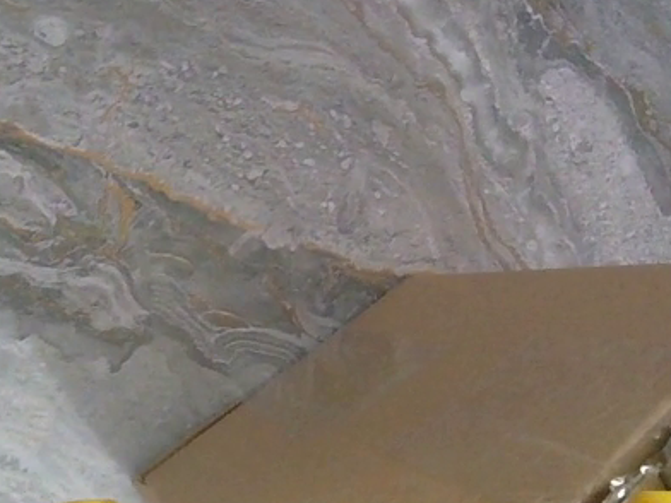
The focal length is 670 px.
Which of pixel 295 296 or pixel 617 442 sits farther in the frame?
pixel 295 296

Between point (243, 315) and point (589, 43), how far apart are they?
0.705 feet

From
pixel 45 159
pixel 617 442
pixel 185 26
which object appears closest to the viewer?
pixel 617 442

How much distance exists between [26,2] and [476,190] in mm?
186

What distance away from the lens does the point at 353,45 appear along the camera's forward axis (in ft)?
0.904

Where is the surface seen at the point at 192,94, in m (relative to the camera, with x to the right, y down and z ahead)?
(-0.052, -0.057, 0.249)

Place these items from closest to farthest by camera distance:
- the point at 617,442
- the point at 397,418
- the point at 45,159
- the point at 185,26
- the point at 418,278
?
the point at 617,442, the point at 397,418, the point at 45,159, the point at 185,26, the point at 418,278

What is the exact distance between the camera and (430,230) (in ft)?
0.936

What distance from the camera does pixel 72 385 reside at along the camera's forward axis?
8.95 inches

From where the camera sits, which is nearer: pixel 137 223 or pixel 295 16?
pixel 137 223

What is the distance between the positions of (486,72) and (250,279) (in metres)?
0.142

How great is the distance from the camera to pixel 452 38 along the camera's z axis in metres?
0.294

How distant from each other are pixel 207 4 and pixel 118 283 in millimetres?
107

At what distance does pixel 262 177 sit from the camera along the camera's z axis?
258 mm

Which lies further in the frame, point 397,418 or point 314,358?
point 314,358

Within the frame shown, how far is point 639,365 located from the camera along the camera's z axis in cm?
12.9

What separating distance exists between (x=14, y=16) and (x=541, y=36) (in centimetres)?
22.1

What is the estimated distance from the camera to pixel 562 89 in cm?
31.7

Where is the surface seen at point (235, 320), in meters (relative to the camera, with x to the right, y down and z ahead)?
(-0.037, 0.026, 0.250)

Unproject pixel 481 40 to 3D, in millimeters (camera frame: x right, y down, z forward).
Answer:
(65, -94, 301)

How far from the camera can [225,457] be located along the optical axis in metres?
0.205

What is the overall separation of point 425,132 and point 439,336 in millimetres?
115

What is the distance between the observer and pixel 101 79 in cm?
23.7
